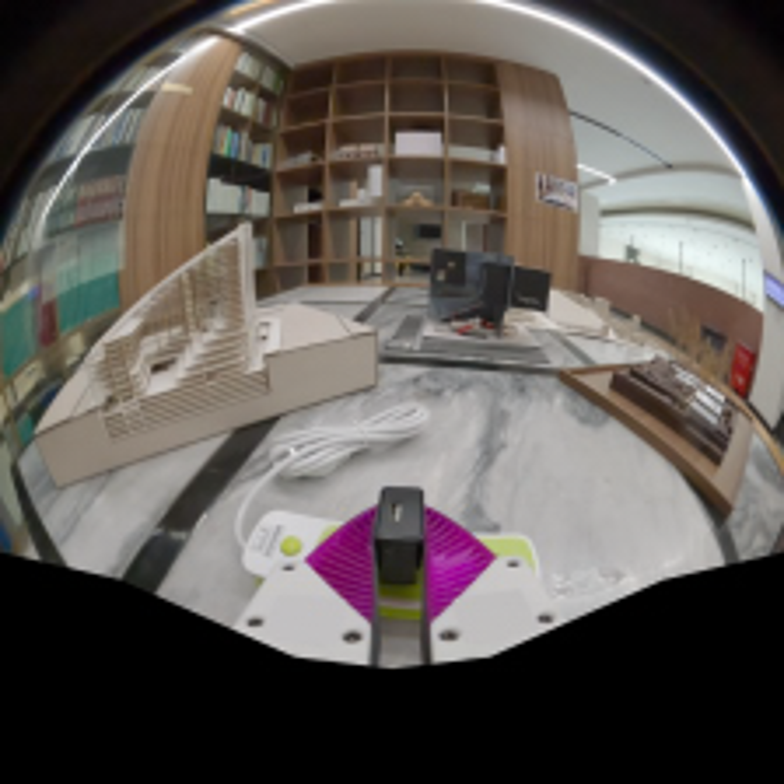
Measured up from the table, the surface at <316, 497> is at 0 inches.
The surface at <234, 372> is 3 inches above the table.
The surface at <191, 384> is 3 inches above the table.
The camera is 8 inches above the table.
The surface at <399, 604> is 1 inch above the table.
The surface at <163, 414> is 2 inches above the table.
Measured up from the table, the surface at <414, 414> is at 1 inch.
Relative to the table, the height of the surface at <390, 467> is 0 inches.
